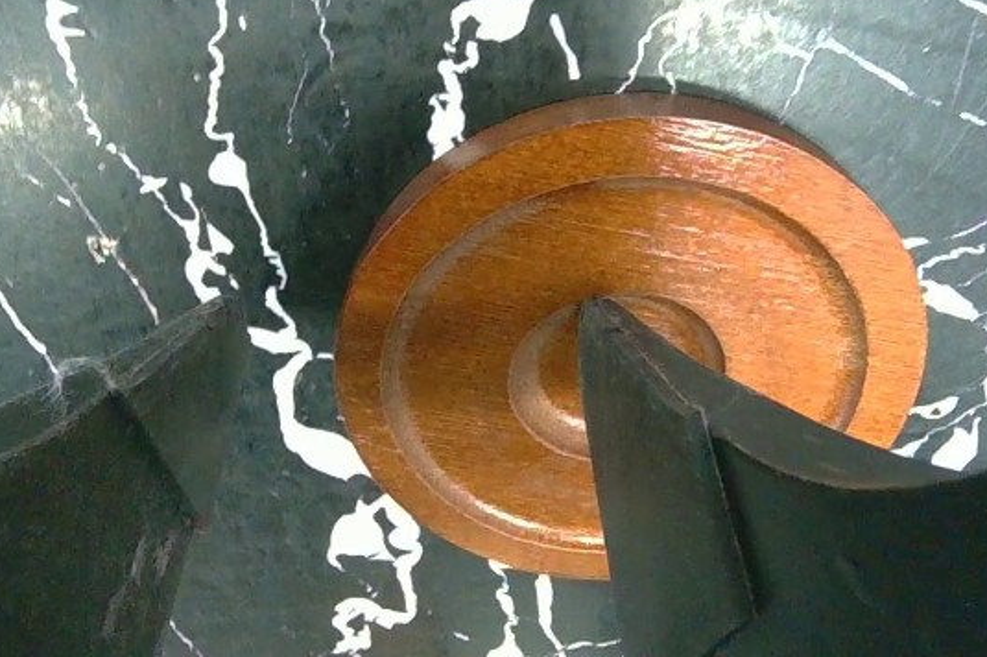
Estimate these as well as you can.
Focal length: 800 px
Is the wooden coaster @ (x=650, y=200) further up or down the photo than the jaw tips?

up

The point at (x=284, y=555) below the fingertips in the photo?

yes

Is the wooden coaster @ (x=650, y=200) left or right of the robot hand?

right

